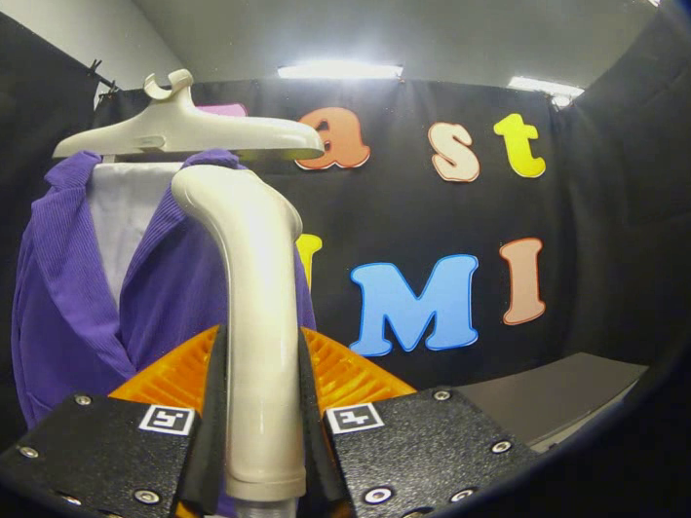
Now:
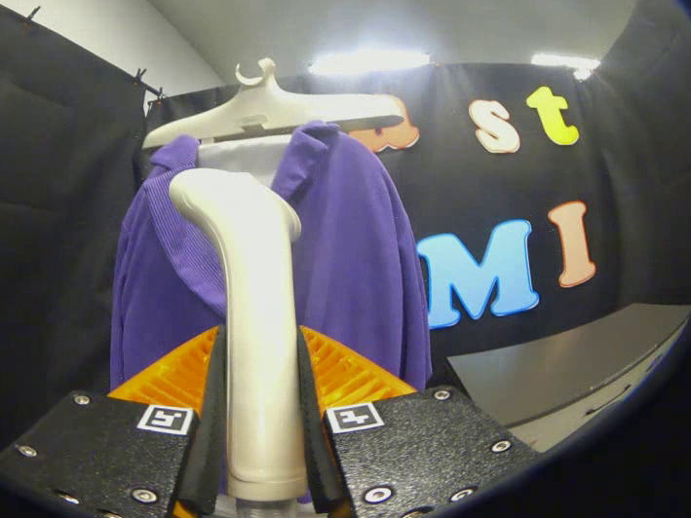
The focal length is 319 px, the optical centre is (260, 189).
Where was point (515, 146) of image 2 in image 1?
[472, 175]
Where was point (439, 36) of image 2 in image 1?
[418, 49]
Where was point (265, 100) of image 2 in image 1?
[172, 119]
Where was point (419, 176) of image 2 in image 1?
[364, 199]
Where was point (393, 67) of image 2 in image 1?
[356, 80]
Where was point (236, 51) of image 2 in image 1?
[208, 47]
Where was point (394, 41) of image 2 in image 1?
[369, 51]
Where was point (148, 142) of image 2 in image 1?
[57, 152]
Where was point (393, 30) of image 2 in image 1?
[370, 41]
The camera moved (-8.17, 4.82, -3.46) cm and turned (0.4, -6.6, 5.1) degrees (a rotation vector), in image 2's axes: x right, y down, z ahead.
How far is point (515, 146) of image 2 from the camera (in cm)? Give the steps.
Same point in image 1: (472, 175)
Lens distortion: too large to triangulate
Depth ≈ 76.5 cm
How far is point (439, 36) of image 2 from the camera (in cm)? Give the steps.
Same point in image 1: (418, 49)
Lens distortion: too large to triangulate
Depth ≈ 224.1 cm
